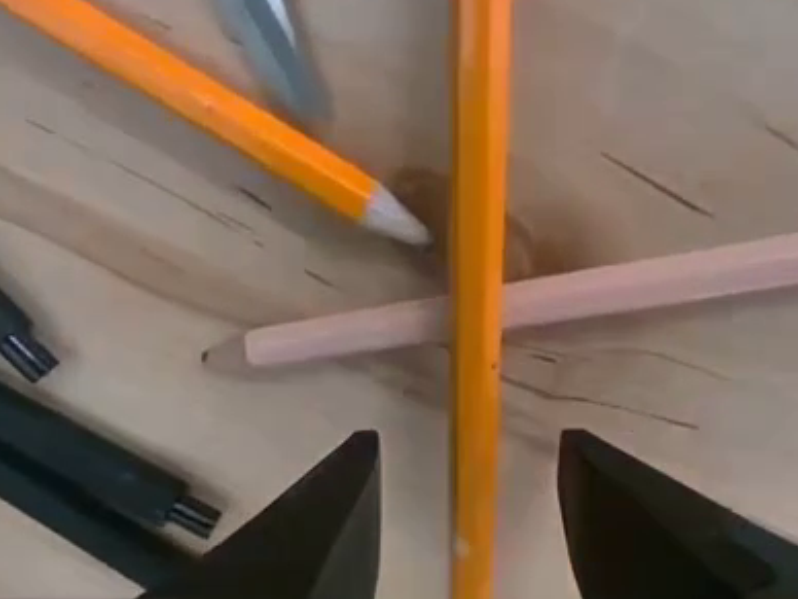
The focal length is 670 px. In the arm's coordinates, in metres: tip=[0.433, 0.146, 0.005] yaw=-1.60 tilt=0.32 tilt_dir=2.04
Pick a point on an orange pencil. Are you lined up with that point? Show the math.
Orange pencil: at (478, 278)
Where the gripper would land: (476, 455)
Gap right in the picture ≈ -0.002 m
Gap up in the picture ≈ 0.032 m
Picture right, in the arm's axes = (cos(yaw), sin(yaw)) = (cos(-1.60), sin(-1.60)) = (-0.029, -1.000)
Picture up, in the arm's axes = (-sin(yaw), cos(yaw)) = (1.000, -0.029)
Move = gap right * picture right + gap up * picture up = -0.002 * (-0.029, -1.000) + 0.032 * (1.000, -0.029) = (0.032, 0.001) m
Goal = tip + move = (0.433, 0.146) + (0.032, 0.001) = (0.465, 0.147) m
Length of the move = sqrt(0.032^2 + 0.001^2) = 0.032 m
Lined up (within 0.02 m)? 0.032 >= 0.02, so no
